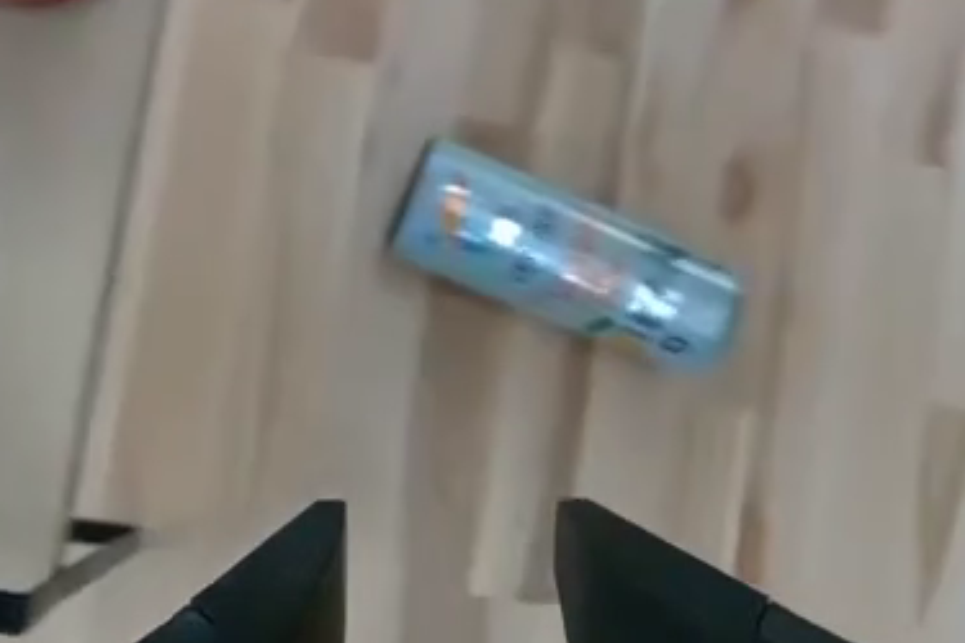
Query: Report the depth value at the tall silver black-topped can near (536, 248). [cm] Answer in JSON.
Result: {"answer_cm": 36.4}
Query: Would the tall silver black-topped can near (536, 248) go between two walls 9.9 cm apart? Answer in JSON.
Result: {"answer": true}
Query: real length of the tall silver black-topped can near (536, 248) (cm)? Answer in JSON.
Result: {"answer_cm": 15.8}
